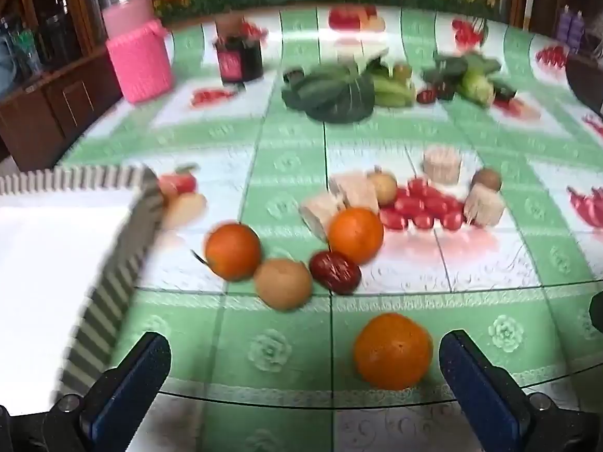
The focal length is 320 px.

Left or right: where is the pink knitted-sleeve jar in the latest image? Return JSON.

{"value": "left"}

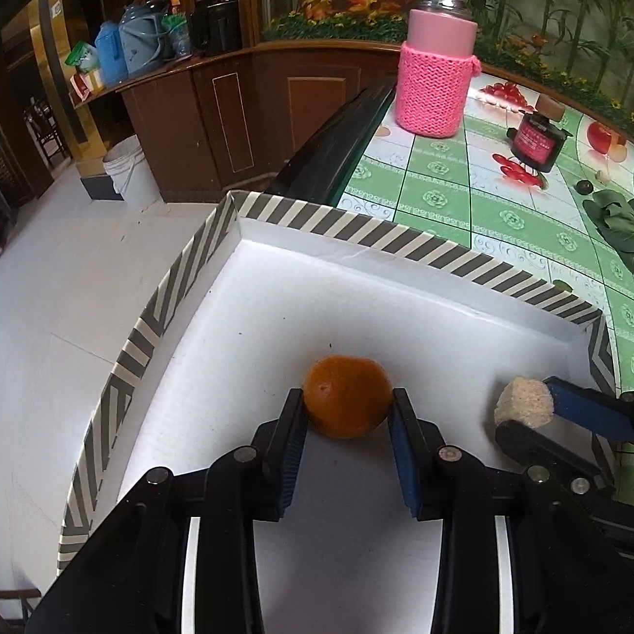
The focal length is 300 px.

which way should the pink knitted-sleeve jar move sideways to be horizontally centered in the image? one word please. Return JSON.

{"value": "left"}

